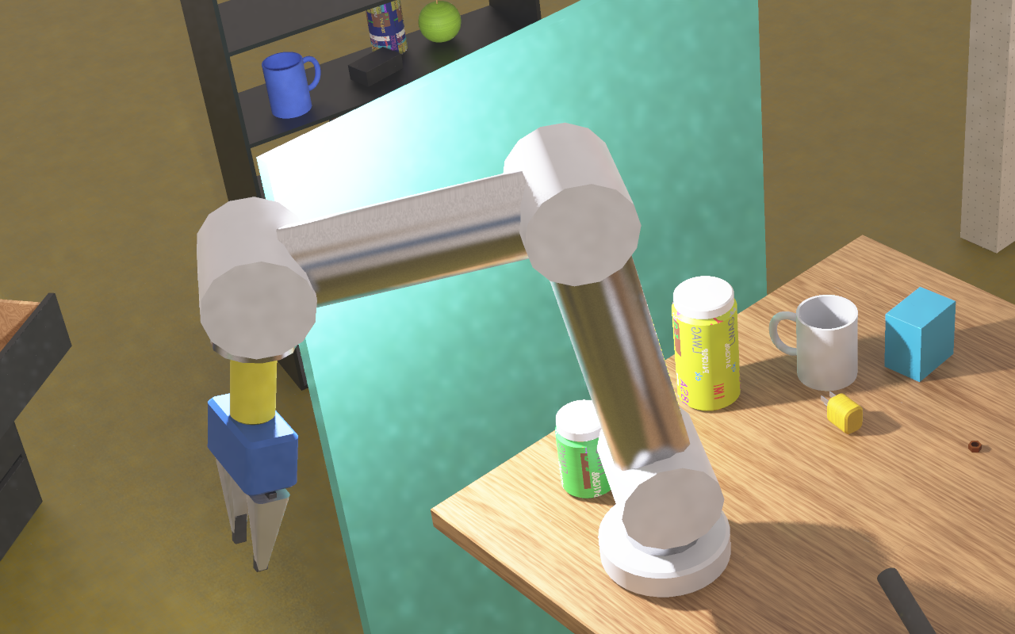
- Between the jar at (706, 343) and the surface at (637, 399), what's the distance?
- about 0.32 m
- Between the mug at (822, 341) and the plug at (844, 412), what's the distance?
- about 0.09 m
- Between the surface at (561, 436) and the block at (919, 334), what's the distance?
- about 0.44 m
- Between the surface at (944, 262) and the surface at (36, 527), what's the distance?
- about 1.80 m
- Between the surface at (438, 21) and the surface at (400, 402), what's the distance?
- about 1.24 m
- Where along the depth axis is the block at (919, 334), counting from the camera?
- about 2.03 m
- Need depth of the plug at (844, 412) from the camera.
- about 1.99 m
